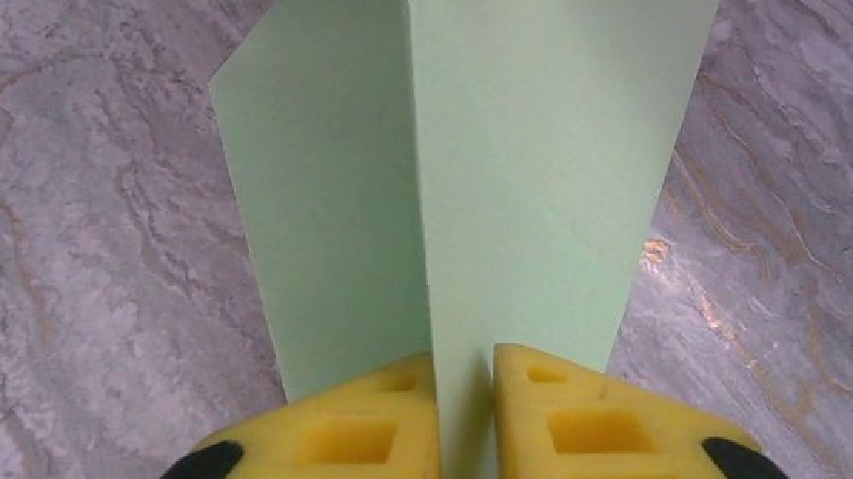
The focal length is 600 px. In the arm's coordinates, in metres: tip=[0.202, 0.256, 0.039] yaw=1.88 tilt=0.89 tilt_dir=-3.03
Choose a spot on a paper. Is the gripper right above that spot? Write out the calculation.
Paper: pixel (545, 45)
Spot straight below the gripper: (473, 377)
Error right in the image ≈ 0.020 m
Error up in the image ≈ 0.070 m
Image right, in the arm's axes = (cos(yaw), sin(yaw)) = (cos(1.88), sin(1.88)) = (-0.304, 0.953)
Image up, in the arm's axes = (-sin(yaw), cos(yaw)) = (-0.953, -0.304)
Move = error right × image right + error up × image up = 0.020 × (-0.304, 0.953) + 0.070 × (-0.953, -0.304) = (-0.073, -0.002) m
Target = tip + move = (0.202, 0.256) + (-0.073, -0.002) = (0.129, 0.254) m
Distance to move = √((-0.073)² + (-0.002)²) = 0.073 m
Lined up (within 0.02 m)? 0.073 ≥ 0.02, so no
